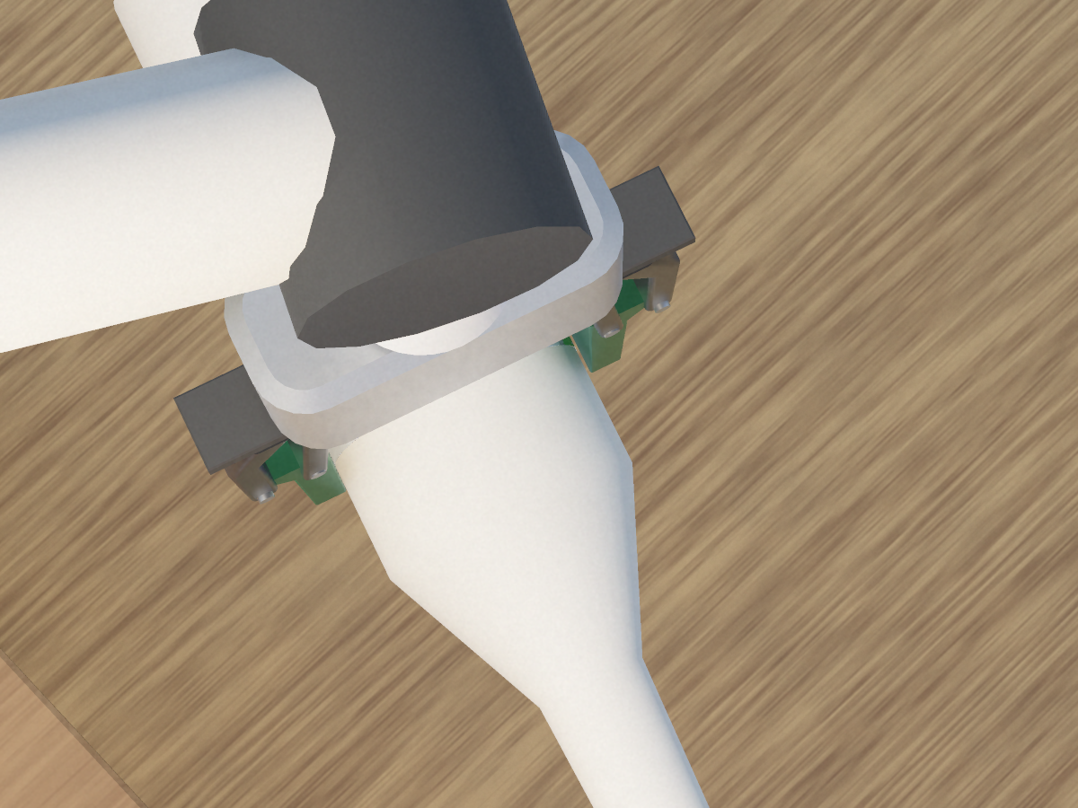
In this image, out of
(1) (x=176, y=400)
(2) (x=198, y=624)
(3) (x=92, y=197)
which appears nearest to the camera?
(3) (x=92, y=197)

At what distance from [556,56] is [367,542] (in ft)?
1.041

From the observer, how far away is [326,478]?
0.945 meters

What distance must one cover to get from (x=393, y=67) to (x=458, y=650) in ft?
4.502

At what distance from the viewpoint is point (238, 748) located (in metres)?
2.005

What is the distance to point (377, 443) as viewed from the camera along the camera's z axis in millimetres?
957

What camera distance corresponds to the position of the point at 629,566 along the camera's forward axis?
0.966 meters

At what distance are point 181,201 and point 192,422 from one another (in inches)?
8.34

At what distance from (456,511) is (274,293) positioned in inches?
6.18

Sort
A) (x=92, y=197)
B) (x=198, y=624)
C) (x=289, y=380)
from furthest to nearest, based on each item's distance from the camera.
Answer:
(x=198, y=624) → (x=289, y=380) → (x=92, y=197)

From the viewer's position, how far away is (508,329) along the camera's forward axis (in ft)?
2.672

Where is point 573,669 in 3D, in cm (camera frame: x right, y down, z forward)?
(1.0, 7.3, 95.6)

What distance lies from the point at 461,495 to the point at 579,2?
118.6 cm

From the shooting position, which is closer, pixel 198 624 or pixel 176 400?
pixel 176 400

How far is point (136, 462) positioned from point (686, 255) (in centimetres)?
34.8

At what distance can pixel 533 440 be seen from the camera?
94.9 centimetres

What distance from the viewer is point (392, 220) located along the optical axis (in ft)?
2.149

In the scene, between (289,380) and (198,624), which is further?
(198,624)

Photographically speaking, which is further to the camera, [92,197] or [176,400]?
[176,400]

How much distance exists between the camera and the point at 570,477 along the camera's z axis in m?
0.950

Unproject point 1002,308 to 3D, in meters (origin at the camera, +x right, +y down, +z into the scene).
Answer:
(0.275, -0.057, 2.063)

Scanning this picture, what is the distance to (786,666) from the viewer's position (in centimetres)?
201.7

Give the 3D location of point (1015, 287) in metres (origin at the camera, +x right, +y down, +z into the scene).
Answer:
(0.283, -0.069, 2.066)
